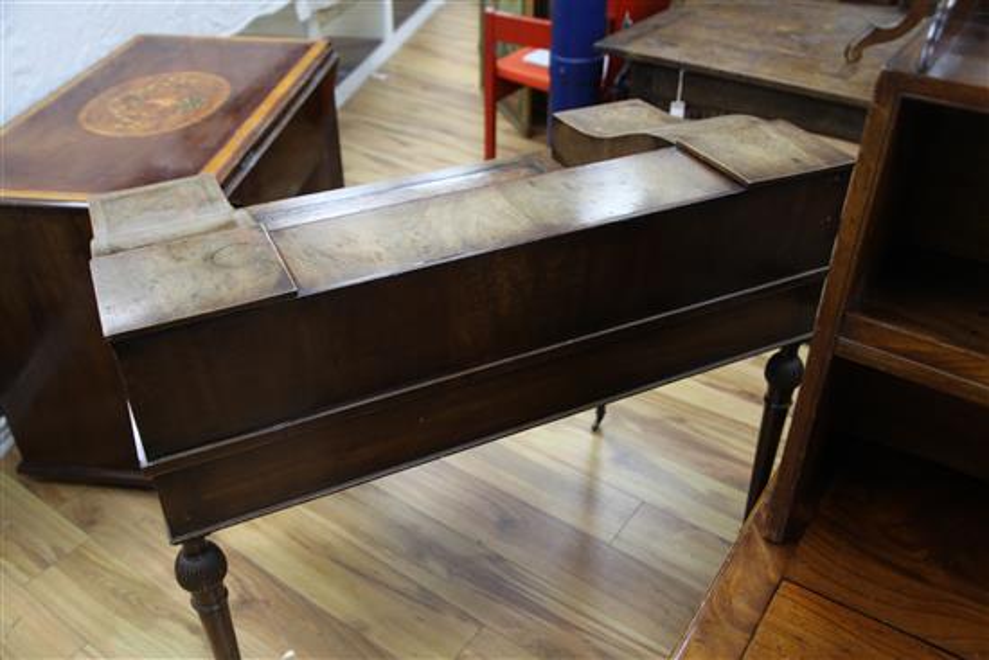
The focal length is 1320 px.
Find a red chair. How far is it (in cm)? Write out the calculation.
Position in the image: (509, 63)
Opposite edges: (486, 159), (522, 17)
Size in pixels = sqrt((522 - 486)**2 + (159 - 17)**2) = 146 px
Physical size ~ 45.9 cm
Distance = focal length * physical size / size in pixels = 1320 * 45.9 / 146 = 415.0 cm
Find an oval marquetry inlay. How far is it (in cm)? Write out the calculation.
Position in the image: (155, 105)
Opposite edges: (80, 121), (229, 89)
Size in pixels = sqrt((229 - 80)**2 + (121 - 89)**2) = 152 px
Physical size ~ 35.8 cm
Distance = focal length * physical size / size in pixels = 1320 * 35.8 / 152 = 310.9 cm
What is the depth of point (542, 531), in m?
2.97
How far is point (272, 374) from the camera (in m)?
2.13
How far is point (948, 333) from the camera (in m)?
1.97
